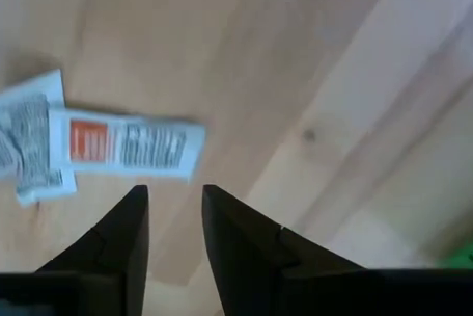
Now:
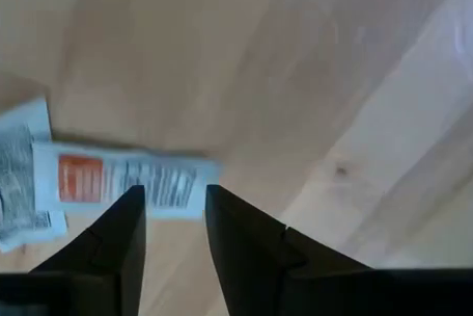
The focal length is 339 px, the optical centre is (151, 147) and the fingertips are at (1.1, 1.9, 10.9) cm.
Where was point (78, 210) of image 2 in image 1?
[85, 169]
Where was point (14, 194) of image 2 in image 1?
[32, 155]
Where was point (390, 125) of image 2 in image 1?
[350, 94]
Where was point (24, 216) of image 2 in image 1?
[40, 175]
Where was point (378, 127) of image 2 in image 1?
[339, 95]
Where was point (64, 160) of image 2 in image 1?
[75, 125]
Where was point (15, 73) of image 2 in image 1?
[34, 48]
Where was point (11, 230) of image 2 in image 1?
[29, 187]
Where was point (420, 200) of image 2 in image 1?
[377, 161]
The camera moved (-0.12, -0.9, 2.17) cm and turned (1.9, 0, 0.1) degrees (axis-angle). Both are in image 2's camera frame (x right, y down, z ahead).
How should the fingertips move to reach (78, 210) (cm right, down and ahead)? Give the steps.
Match in image 1: (85, 169)
Lens distortion: small
With the camera's turn undone = (85, 169) rotated by (-1.9, 0, -0.1) degrees = (85, 180)
Disparity in y = 180 − 210 = -30 px
Pixels from centre = 180 − 147 = 33 px
Depth = (focal length × move down − pixels from centre × move ahead) ÷ disparity = (339 × (-0.9) − 33 × 2.17) ÷ (-30) = (-305.1 − 71.61) ÷ (-30) = -376.71 ÷ (-30) = 12.6 cm
Right of the camera = (x − centre x) × depth ÷ focal length = (78 − 151) × 12.6 ÷ 339 = -2.7 cm
Down from the camera = (y − centre y) × depth ÷ focal length = (210 − 147) × 12.6 ÷ 339 = 2.3 cm
From the fingertips = (right, down, depth) − fingertips = (-2.7, 2.3, 12.6) − (1.1, 1.9, 10.9) = (-3.8, 0.4, 1.7) cm
Between the fingers? maybe
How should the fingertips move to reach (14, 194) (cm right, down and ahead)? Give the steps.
Match in image 1: (32, 155)
Lens distortion: small
With the camera's turn undone = (32, 155) rotated by (-1.9, 0, -0.1) degrees = (32, 166)
Disparity in y = 166 − 194 = -28 px
Pixels from centre = 166 − 147 = 19 px
Depth = (focal length × move down − pixels from centre × move ahead) ÷ disparity = (339 × (-0.9) − 19 × 2.17) ÷ (-28) = (-305.1 − 41.23) ÷ (-28) = -346.33 ÷ (-28) = 12.4 cm
Right of the camera = (x − centre x) × depth ÷ focal length = (14 − 151) × 12.4 ÷ 339 = -5.0 cm
Down from the camera = (y − centre y) × depth ÷ focal length = (194 − 147) × 12.4 ÷ 339 = 1.7 cm
From the fingertips = (right, down, depth) − fingertips = (-5.0, 1.7, 12.4) − (1.1, 1.9, 10.9) = (-6.1, -0.2, 1.5) cm
Between the fingers? no
